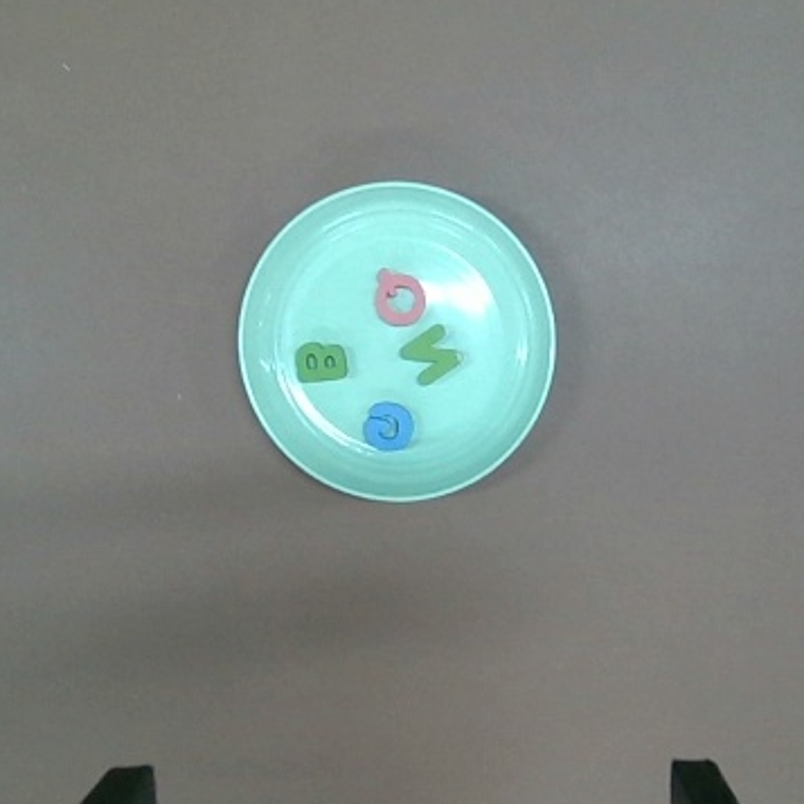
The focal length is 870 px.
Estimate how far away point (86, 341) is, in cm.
57.0
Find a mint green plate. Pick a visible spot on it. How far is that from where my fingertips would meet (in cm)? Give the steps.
Where the fingertips would meet: at (413, 778), depth ≈ 16.4 cm
Mint green plate: at (399, 327), depth ≈ 56.5 cm
Ahead = object depth − fingertip depth = 56.5 − 16.4 = 40.1 cm
Right of the fingertips ≈ -3.6 cm
Down from the fingertips ≈ -14.6 cm
Total distance = √(ahead² + right² + down²) = √(40.1² + (-3.6)² + (-14.6)²) = 42.8 cm
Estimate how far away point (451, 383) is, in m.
0.569
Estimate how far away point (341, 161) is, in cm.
55.4
